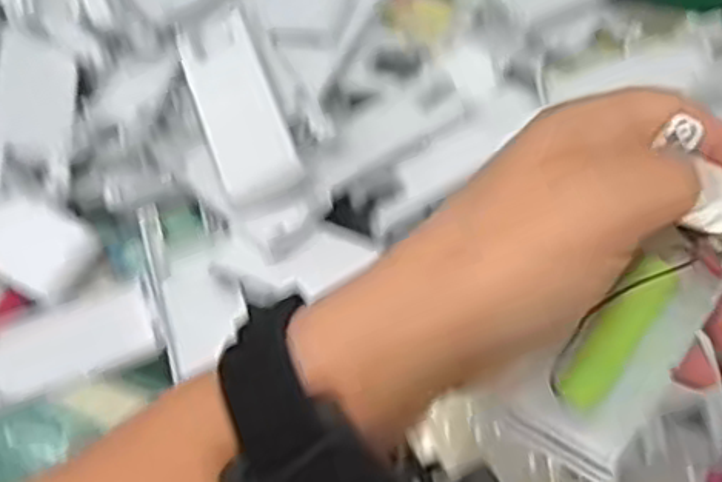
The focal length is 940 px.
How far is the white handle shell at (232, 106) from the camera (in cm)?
44.8
